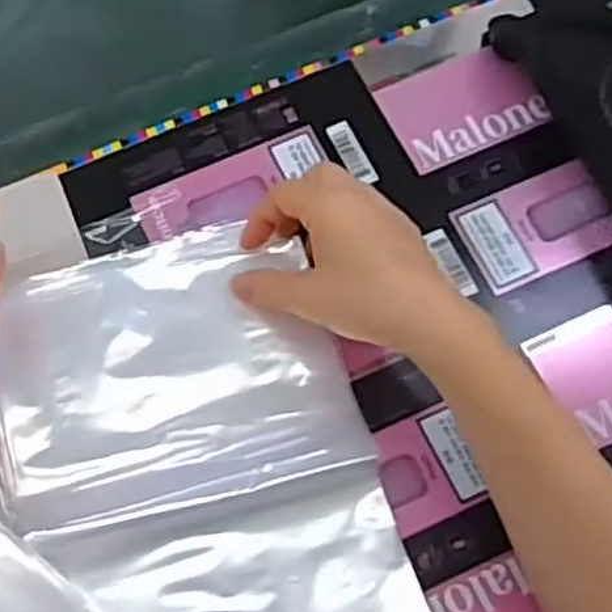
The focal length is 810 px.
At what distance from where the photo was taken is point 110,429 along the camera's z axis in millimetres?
412

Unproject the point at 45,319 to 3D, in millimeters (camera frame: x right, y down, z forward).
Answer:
(-141, 7, 429)

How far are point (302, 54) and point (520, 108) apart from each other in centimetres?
13.3

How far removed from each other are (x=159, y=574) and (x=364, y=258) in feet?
0.608

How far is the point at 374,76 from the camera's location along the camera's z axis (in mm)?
517

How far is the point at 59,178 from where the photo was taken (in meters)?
0.464

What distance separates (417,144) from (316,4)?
137 mm

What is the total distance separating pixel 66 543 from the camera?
383 millimetres

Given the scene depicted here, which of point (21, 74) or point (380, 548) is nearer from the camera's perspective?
point (380, 548)

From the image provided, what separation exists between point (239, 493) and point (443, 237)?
0.625 feet

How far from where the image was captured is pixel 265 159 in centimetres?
48.8

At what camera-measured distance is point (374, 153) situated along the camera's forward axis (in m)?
0.499

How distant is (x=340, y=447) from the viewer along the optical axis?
0.417m

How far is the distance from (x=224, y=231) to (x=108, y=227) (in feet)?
0.217

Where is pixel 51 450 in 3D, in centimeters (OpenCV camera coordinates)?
(-13.1, 7.4, 40.2)

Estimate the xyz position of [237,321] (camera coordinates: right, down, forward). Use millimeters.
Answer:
(-38, 9, 443)

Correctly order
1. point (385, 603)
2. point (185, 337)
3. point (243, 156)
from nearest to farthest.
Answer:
1. point (385, 603)
2. point (185, 337)
3. point (243, 156)

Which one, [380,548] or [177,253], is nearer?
[380,548]

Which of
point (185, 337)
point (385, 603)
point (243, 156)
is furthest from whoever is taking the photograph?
point (243, 156)

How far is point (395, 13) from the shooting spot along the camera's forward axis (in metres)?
0.536

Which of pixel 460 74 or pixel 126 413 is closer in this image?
pixel 126 413

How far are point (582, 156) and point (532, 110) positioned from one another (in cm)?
4.1

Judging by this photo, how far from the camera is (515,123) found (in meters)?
0.518
